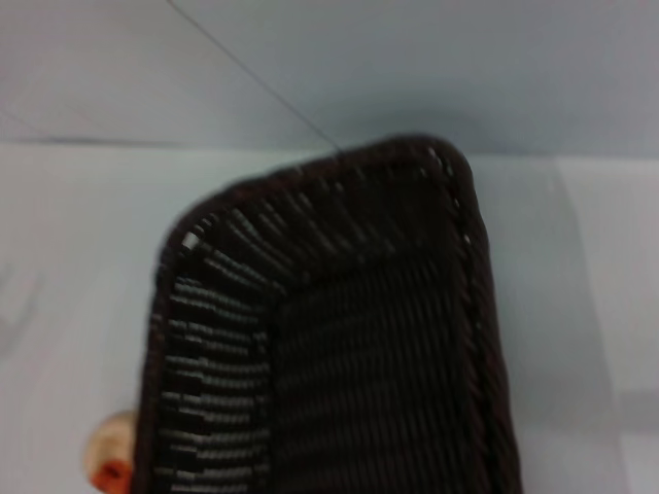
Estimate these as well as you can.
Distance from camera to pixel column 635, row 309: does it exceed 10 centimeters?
yes
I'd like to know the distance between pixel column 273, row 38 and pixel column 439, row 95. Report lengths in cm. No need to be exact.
Estimated: 10 centimeters.
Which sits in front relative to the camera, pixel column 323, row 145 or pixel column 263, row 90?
Pixel column 263, row 90 is in front.
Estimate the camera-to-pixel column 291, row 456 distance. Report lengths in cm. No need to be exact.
41 centimeters from the camera.
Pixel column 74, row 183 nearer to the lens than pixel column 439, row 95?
no
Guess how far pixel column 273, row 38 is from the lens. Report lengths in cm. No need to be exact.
The depth is 35 centimeters.
